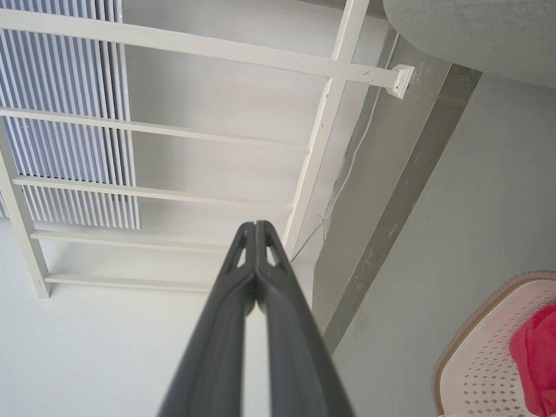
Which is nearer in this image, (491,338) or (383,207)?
(491,338)

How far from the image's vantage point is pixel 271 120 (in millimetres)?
976

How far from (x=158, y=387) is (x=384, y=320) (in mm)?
792

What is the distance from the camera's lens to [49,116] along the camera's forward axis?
0.638m

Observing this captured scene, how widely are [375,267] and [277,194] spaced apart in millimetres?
455

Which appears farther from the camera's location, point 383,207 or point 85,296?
point 85,296

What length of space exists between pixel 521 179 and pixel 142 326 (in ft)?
3.745

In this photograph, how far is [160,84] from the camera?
86.4cm

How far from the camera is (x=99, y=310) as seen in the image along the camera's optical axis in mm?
978

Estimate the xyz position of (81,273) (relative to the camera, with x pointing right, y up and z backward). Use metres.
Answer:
(-0.722, -0.240, -0.963)

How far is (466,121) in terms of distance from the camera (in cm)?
61.5

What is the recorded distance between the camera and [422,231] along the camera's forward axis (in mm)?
714

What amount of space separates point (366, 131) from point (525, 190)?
1.480 feet

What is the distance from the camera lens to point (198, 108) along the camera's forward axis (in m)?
0.919

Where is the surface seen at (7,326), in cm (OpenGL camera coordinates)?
(-97.4, -43.1, -88.8)

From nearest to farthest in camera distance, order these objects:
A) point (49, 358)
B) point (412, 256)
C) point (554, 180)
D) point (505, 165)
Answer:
1. point (554, 180)
2. point (505, 165)
3. point (412, 256)
4. point (49, 358)

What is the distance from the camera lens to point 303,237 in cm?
115.5

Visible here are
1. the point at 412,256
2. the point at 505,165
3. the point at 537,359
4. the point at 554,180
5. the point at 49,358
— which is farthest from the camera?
the point at 49,358

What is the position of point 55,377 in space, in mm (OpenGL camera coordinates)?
(-771, -592, -880)

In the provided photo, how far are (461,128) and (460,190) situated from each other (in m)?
0.130

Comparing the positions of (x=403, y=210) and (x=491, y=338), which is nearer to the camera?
(x=491, y=338)

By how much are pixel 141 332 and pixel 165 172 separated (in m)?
0.601

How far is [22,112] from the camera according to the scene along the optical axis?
0.626 meters
